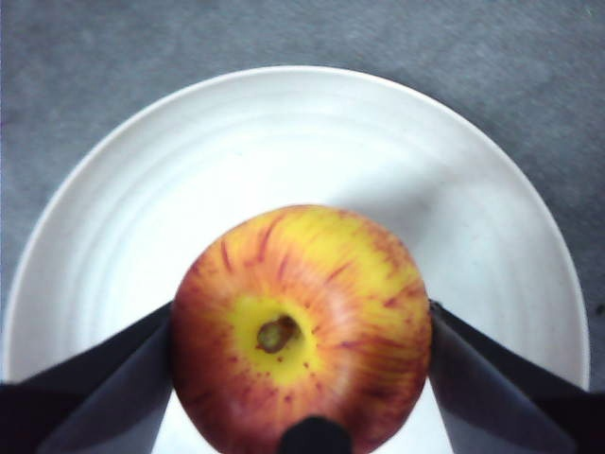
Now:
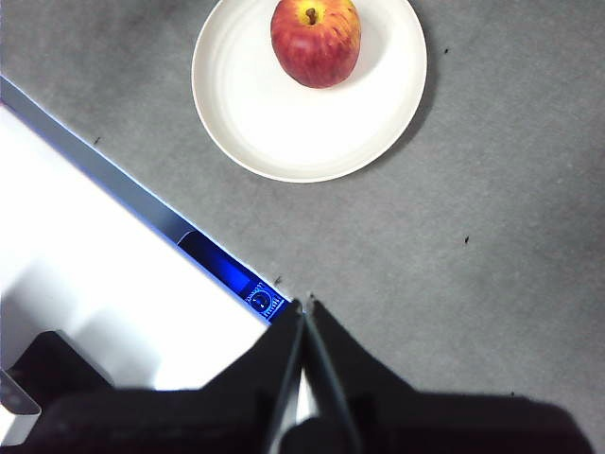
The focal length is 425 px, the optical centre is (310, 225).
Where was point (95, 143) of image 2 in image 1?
out of view
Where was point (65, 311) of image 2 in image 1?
out of view
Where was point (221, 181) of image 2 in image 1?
out of view
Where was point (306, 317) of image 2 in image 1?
on the gripper
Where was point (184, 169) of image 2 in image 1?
out of view
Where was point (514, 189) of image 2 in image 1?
out of view
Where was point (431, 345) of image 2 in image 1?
out of view
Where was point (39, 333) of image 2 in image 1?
out of view
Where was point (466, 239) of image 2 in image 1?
out of view
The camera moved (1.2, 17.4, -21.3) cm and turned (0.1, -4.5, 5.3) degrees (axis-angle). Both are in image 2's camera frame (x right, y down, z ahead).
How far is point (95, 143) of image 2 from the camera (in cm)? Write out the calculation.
Same point in image 1: out of view, so can't triangulate
Depth ≈ 40.3 cm
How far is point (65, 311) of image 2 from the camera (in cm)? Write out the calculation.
Same point in image 1: out of view, so can't triangulate
Depth ≈ 38.4 cm
